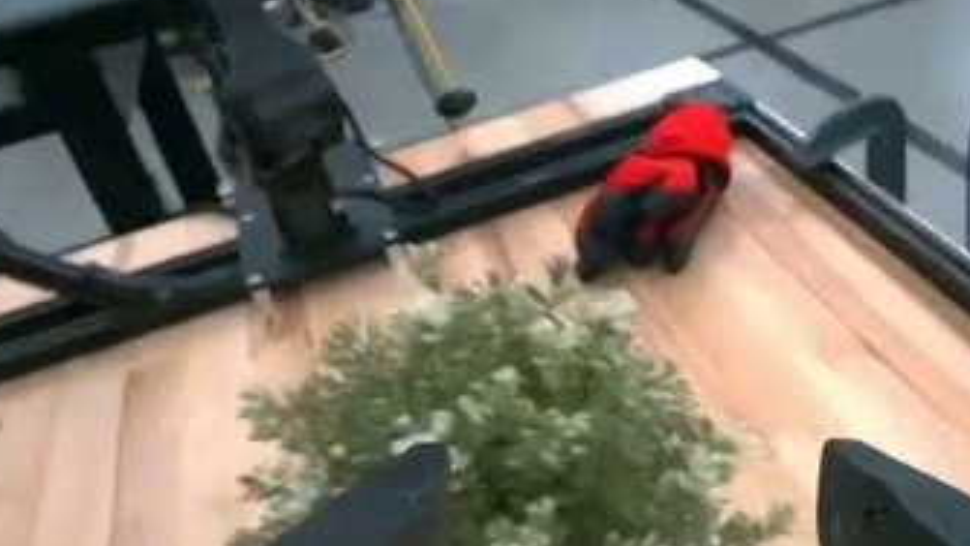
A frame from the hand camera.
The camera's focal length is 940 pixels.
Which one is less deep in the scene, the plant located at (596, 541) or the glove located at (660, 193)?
It's the plant.
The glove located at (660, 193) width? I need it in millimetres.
Something like 76 mm.
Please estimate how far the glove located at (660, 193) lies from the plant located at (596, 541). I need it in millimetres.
Looks like 405 mm.
